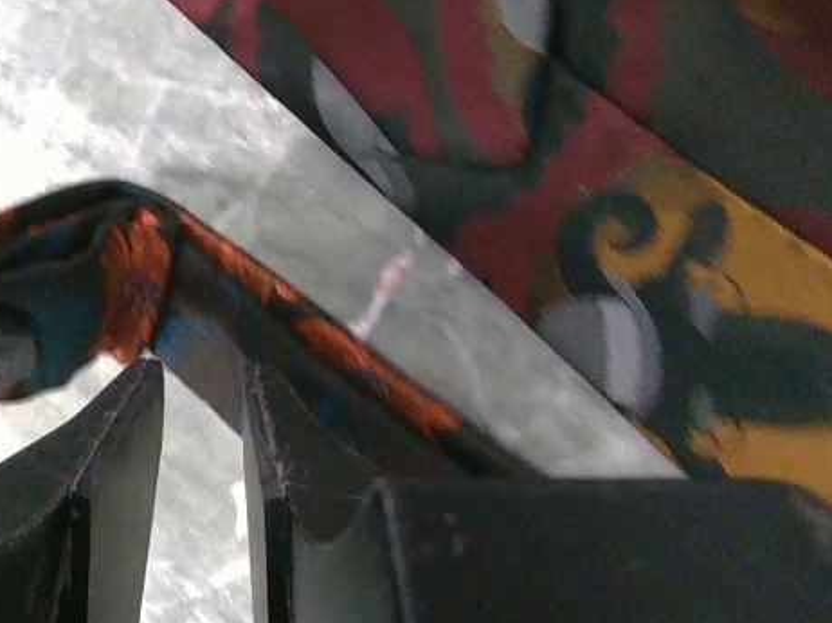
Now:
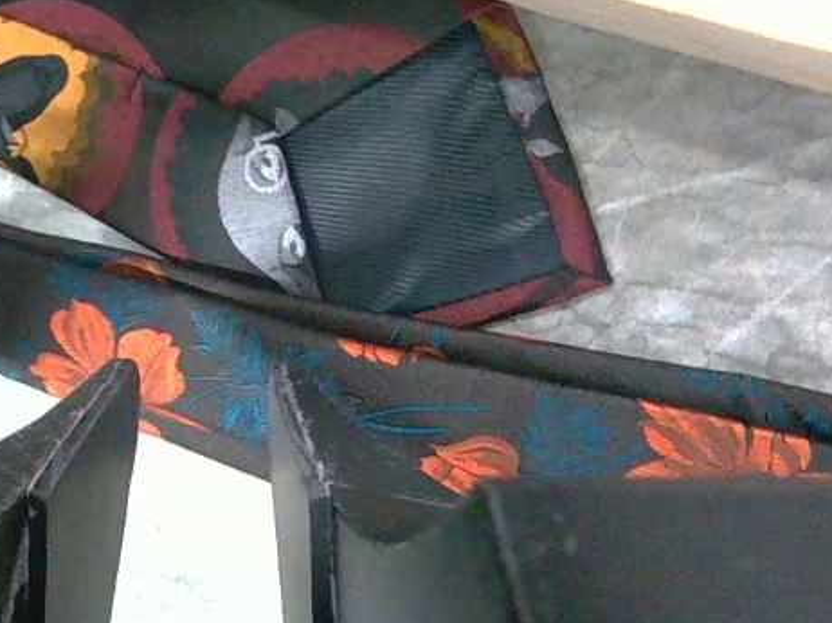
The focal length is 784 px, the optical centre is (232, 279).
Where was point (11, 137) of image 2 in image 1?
[706, 425]
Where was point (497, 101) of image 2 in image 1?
out of view
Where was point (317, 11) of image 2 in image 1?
out of view
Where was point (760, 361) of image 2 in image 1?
out of view
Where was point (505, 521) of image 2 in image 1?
on the gripper
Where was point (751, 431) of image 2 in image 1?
out of view
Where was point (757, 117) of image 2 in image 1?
out of view
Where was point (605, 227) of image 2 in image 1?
out of view
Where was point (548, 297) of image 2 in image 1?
out of view
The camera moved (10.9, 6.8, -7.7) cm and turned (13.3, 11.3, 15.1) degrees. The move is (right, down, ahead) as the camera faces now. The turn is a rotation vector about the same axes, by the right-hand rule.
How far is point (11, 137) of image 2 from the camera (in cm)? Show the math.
In image 1: (706, 425)
Lens distortion: small
With the camera's turn undone = (706, 425) rotated by (-13.3, -11.3, -15.1) degrees = (577, 492)
Disparity in x = 577 - 11 = 566 px
Pixels from centre = 577 - 232 = 345 px
Depth = (focal length · move right - pixels from centre · move ahead) / disparity = (784 · 10.9 - 345 · (-7.7)) / 566 = (8545.6 - (-2656.5)) / 566 = 11202.1 / 566 = 19.8 cm
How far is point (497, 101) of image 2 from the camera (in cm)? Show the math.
In image 1: out of view, so can't triangulate
Depth ≈ 15.0 cm
